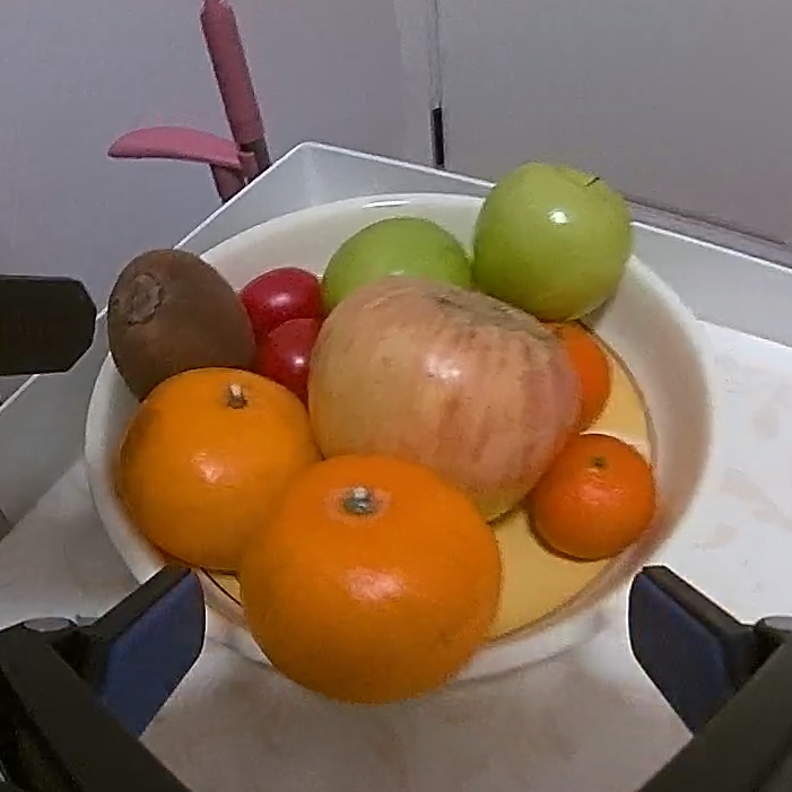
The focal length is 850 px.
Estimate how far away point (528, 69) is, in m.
1.235
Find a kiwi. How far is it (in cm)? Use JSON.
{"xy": [175, 315], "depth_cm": 24.7}
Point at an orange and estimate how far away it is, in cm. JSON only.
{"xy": [371, 581], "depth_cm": 17.0}
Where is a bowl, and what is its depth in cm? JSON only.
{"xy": [659, 412], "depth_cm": 27.7}
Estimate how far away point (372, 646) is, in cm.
16.9
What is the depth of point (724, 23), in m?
1.029
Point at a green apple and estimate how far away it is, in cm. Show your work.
Pixel: (553, 234)
Edges: (482, 206), (622, 273)
Apparent size = √((622 - 482)² + (273 - 206)²) = 155 px
True size ≈ 5.1 cm
Depth = focal length · true size / apparent size = 850 · 5.1 / 155 = 28.0 cm
